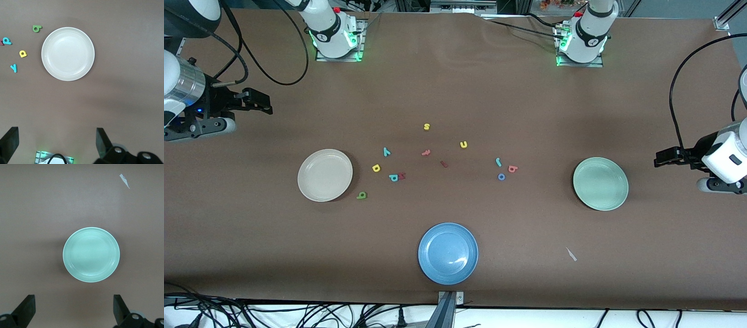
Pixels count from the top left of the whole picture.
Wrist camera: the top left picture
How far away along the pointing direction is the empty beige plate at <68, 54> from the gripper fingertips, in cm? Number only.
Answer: 36.4
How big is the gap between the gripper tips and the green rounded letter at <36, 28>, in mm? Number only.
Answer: 434
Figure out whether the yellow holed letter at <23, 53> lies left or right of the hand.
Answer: left
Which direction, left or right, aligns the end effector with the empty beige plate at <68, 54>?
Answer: right
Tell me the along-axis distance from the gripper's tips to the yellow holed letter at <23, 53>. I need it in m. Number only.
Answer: 0.380
